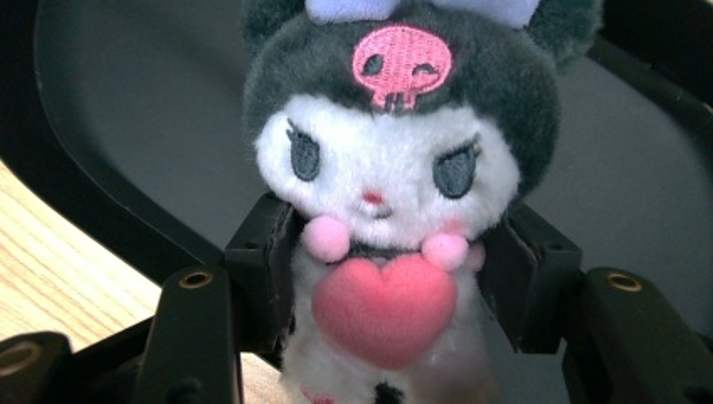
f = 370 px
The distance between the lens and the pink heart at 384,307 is 7.2 cm.
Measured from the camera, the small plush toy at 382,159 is 6.9 cm away.
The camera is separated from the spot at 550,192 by 13.6 cm.
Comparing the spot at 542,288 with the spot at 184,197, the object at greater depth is the spot at 184,197.
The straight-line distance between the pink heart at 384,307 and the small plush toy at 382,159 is 2.9 cm.
